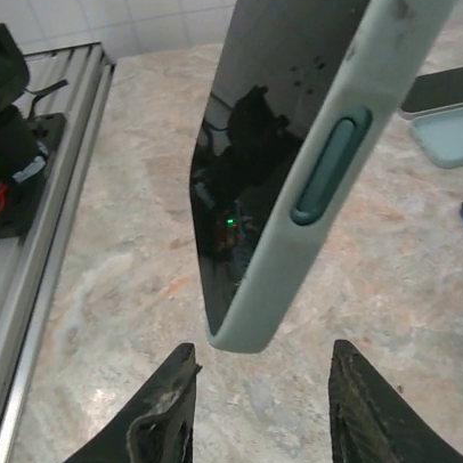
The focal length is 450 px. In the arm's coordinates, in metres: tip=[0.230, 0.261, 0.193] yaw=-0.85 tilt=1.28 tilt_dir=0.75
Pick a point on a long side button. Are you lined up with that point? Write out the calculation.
Long side button: at (325, 170)
Going straight down, the gripper lands at: (264, 365)
Gap right in the picture: about 0.013 m
Gap up in the picture: about 0.006 m
Picture right, in the arm's axes = (cos(yaw), sin(yaw)) = (cos(-0.85), sin(-0.85)) = (0.660, -0.751)
Picture up, in the arm's axes = (-sin(yaw), cos(yaw)) = (0.751, 0.660)
Move = gap right * picture right + gap up * picture up = 0.013 * (0.660, -0.751) + 0.006 * (0.751, 0.660) = (0.013, -0.006) m
Target = tip + move = (0.230, 0.261) + (0.013, -0.006) = (0.243, 0.255) m
Length of the move = sqrt(0.013^2 + (-0.006)^2) = 0.014 m
Lined up (within 0.02 m)? 0.014 < 0.02, so yes
